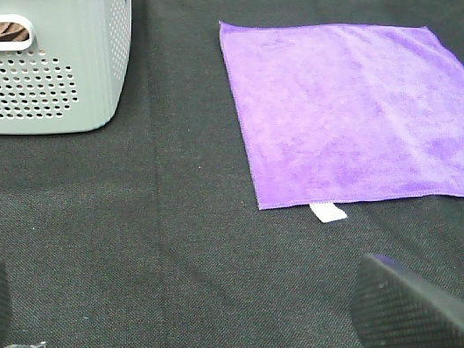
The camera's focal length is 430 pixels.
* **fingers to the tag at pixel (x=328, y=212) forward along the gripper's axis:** 286 millimetres
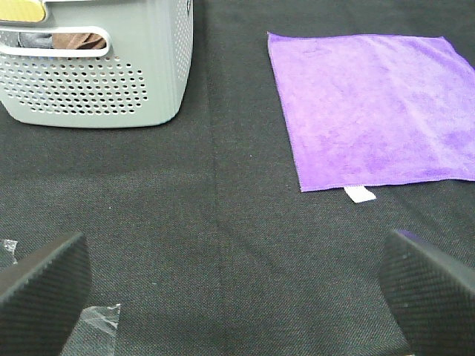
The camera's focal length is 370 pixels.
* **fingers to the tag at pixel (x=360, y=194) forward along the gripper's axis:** 286 millimetres
